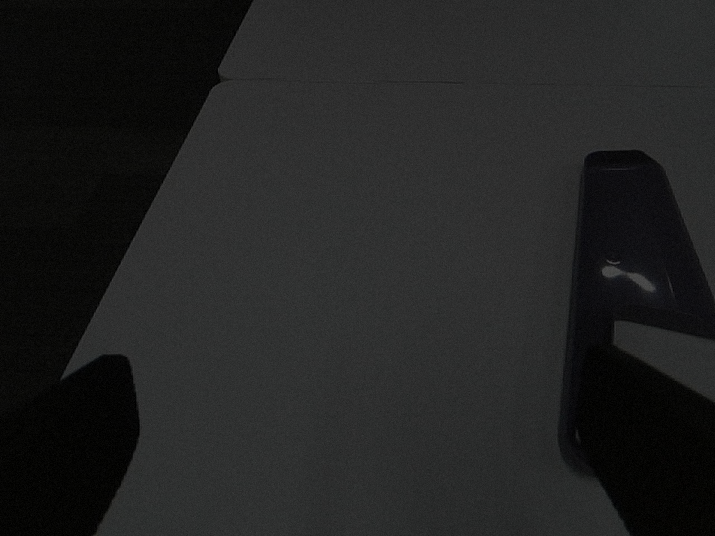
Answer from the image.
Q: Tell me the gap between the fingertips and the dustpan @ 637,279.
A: 39.2 cm
